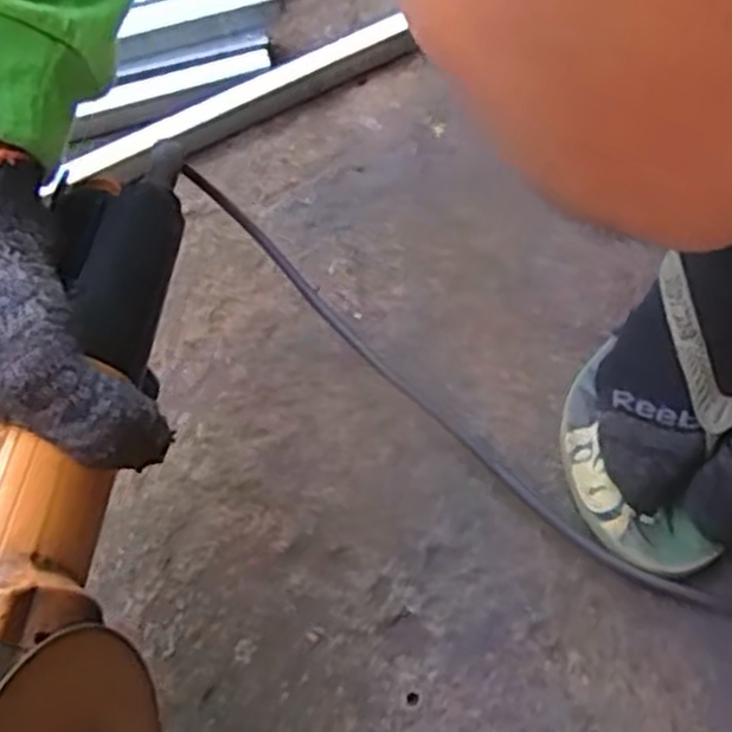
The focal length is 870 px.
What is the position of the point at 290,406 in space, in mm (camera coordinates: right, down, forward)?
(-37, 21, 470)

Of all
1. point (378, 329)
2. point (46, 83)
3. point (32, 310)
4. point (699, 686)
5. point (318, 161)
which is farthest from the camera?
point (318, 161)

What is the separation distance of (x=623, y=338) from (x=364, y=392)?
139 mm

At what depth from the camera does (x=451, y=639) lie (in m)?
0.39

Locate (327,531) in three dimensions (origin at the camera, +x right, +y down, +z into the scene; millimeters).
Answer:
(-16, 80, 429)

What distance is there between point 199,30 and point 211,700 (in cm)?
44.2

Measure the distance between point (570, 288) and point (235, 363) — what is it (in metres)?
0.19

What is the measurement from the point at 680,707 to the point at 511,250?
0.26m

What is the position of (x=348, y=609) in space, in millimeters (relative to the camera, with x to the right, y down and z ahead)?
(-6, 111, 406)

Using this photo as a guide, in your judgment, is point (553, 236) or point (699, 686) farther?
point (553, 236)

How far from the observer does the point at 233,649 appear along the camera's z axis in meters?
0.41

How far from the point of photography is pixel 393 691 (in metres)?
0.38

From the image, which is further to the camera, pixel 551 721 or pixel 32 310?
pixel 551 721

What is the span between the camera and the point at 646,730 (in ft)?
1.17

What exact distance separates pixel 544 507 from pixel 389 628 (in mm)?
93

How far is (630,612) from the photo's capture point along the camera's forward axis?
1.257ft

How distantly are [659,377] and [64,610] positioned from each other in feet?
0.89

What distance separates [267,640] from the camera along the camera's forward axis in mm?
405

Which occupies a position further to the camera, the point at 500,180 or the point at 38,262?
the point at 500,180

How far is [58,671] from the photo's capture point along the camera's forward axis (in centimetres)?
26.3

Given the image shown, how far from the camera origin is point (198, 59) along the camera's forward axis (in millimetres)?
608

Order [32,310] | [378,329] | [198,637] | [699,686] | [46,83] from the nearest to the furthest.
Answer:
[32,310], [46,83], [699,686], [198,637], [378,329]

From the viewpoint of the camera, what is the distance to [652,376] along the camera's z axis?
40.6 centimetres
